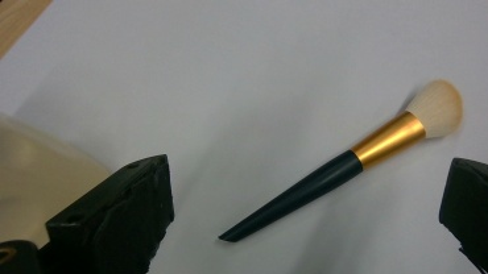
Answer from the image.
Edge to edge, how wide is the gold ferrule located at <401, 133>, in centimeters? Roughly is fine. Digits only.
2

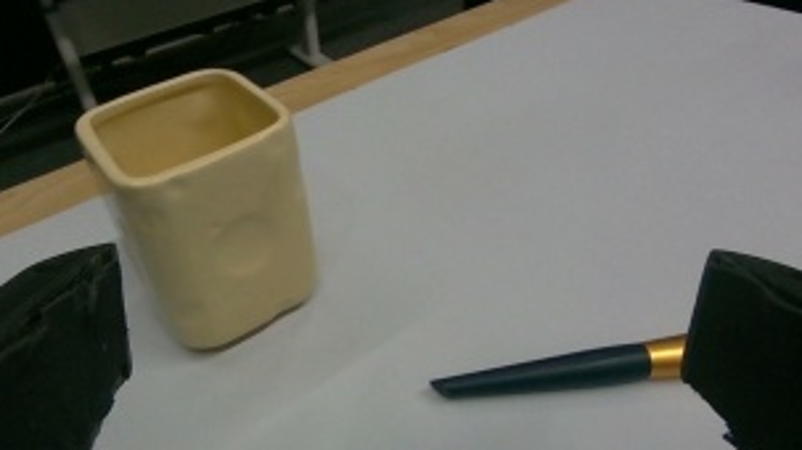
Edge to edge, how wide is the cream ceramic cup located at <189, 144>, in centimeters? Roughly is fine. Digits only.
8

